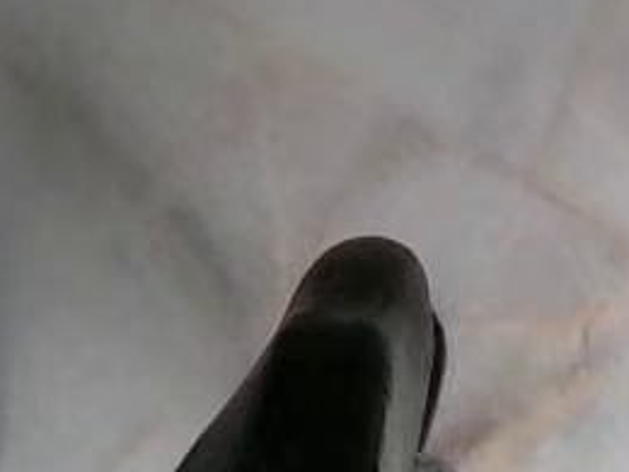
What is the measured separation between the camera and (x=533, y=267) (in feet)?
2.104

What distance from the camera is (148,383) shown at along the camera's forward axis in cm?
66.4

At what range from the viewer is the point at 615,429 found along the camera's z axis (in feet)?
2.080

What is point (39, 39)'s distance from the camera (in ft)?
2.209

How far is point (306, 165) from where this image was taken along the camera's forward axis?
2.155ft

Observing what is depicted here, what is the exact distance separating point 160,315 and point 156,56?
0.170 m

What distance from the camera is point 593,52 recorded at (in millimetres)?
640

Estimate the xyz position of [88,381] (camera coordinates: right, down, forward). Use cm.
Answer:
(-14.4, 9.4, 66.8)

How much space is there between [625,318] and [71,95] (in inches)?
15.55

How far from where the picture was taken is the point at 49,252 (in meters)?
0.672

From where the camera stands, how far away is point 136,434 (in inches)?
26.16

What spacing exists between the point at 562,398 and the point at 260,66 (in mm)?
298

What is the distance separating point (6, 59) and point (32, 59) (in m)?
0.017

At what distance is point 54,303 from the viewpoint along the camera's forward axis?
26.42 inches

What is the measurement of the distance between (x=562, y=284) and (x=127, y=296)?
0.286m

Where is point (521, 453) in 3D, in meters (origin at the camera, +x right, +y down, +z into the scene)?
(0.137, 0.144, 0.639)

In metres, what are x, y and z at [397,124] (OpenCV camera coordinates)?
(0.057, -0.074, 0.651)

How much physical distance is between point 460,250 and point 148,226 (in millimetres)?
206
